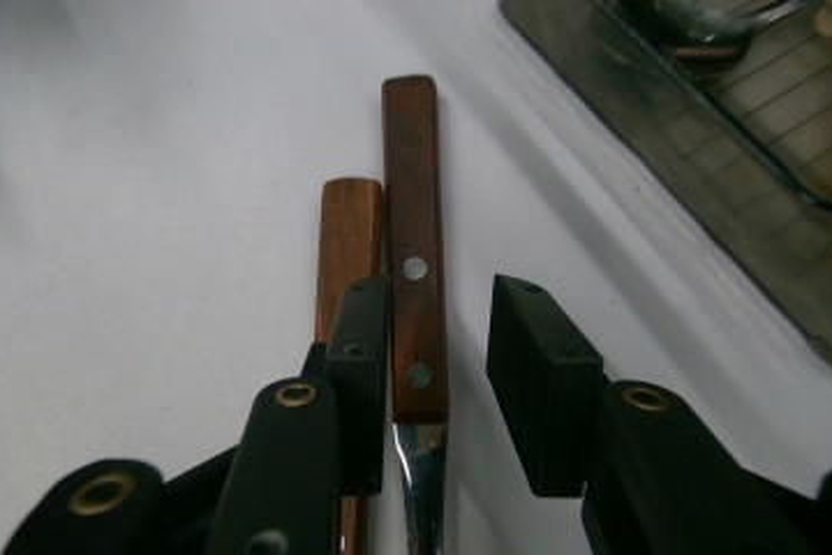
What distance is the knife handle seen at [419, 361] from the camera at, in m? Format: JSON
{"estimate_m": 0.118}
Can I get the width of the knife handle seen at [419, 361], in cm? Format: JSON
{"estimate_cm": 1.3}
